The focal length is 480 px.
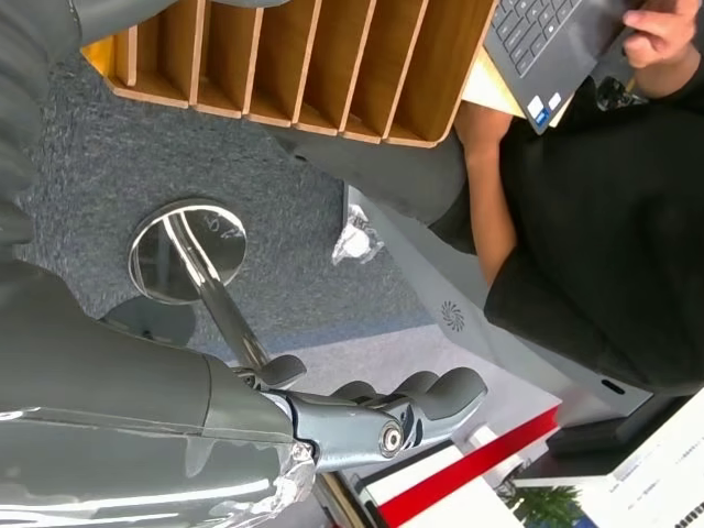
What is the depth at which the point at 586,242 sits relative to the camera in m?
0.640

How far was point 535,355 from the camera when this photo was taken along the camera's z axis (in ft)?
3.529

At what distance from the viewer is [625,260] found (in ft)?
2.029

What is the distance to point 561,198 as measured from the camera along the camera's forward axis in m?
0.657
